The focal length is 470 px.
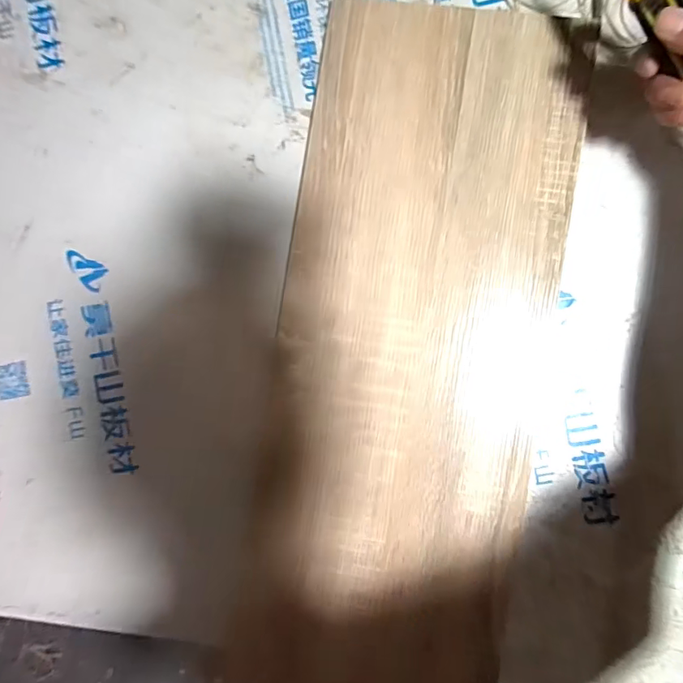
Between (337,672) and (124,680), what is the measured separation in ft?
4.017

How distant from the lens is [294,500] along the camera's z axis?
1.426ft

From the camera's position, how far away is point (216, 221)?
1.436 feet

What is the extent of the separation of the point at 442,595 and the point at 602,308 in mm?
286

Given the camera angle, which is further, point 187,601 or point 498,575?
point 187,601

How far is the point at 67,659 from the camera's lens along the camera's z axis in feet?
4.397

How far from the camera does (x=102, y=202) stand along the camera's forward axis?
0.455m

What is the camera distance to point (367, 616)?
0.427 meters

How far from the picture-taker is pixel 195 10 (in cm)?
42.8

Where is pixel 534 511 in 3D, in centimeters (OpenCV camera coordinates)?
(17.1, 14.6, 41.7)

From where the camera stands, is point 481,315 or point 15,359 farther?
point 15,359

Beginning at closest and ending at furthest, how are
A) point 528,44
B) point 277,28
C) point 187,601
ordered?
point 528,44
point 277,28
point 187,601

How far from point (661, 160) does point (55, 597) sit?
0.684 m

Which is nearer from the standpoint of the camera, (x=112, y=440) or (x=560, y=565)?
(x=560, y=565)

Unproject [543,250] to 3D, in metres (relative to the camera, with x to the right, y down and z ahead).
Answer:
(0.174, -0.080, 0.391)

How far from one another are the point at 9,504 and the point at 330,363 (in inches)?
13.75

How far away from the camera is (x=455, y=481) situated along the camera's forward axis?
1.364 ft

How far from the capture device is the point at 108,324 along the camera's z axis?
46.5 cm

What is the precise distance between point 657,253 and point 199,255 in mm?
411

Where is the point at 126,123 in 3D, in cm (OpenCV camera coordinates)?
(-20.6, -21.2, 44.2)

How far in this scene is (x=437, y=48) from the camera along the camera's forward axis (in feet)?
1.281

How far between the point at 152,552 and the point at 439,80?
511mm

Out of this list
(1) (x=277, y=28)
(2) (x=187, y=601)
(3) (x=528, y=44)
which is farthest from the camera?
(2) (x=187, y=601)
